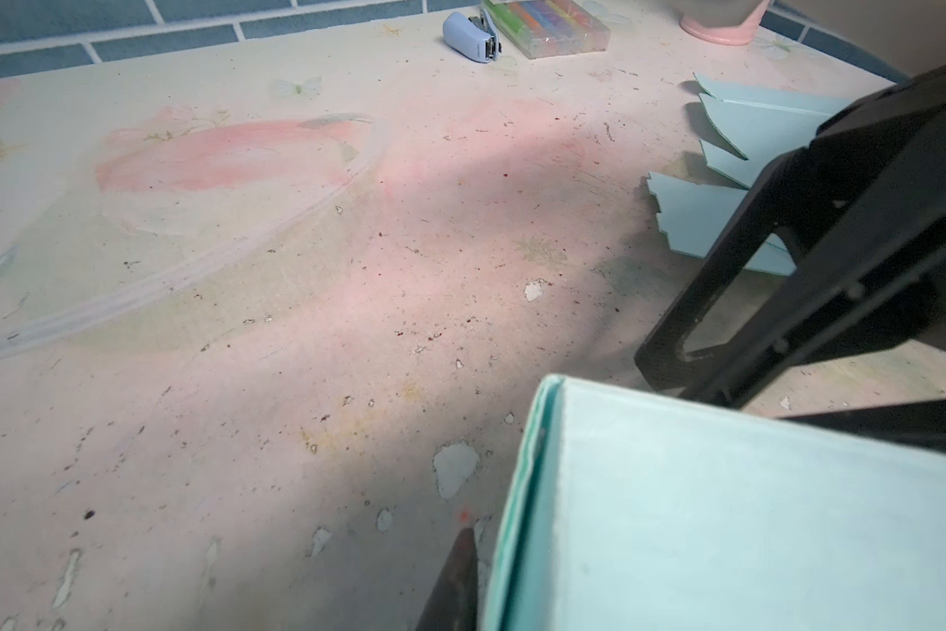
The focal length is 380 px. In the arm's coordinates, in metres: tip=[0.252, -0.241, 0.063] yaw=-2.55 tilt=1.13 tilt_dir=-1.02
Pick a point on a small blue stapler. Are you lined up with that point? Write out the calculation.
Small blue stapler: at (472, 35)
Going straight down, the gripper lands at: (491, 577)
Error right in the picture ~ -0.028 m
Error up in the picture ~ 0.423 m
Picture right, in the arm's axes = (cos(yaw), sin(yaw)) = (cos(-2.55), sin(-2.55)) = (-0.830, -0.558)
Picture up, in the arm's axes = (-sin(yaw), cos(yaw)) = (0.558, -0.830)
Move = error right * picture right + error up * picture up = -0.028 * (-0.830, -0.558) + 0.423 * (0.558, -0.830) = (0.259, -0.335) m
Goal = tip + move = (0.252, -0.241) + (0.259, -0.335) = (0.511, -0.576) m
Distance to move = sqrt(0.259**2 + (-0.335)**2) = 0.423 m
Lined up (within 0.02 m)? 0.423 >= 0.02, so no
